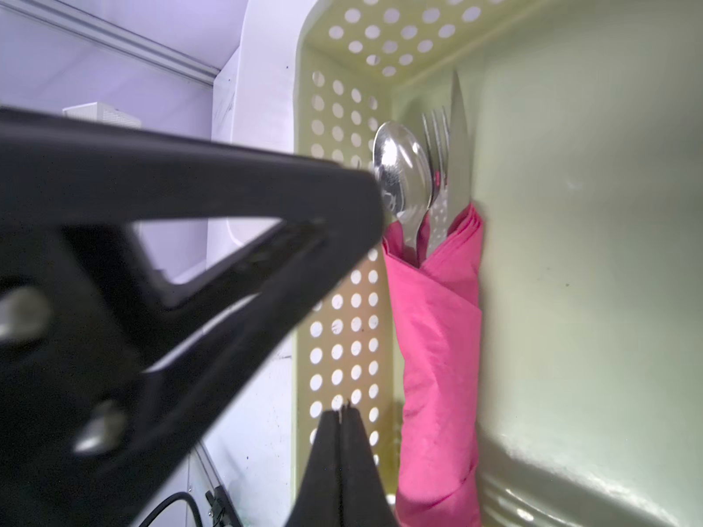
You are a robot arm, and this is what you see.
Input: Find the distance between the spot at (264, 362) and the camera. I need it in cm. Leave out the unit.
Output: 5.9
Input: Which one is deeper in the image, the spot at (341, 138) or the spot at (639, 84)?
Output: spot at (341, 138)
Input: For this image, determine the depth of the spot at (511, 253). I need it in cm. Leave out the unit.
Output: 16.8
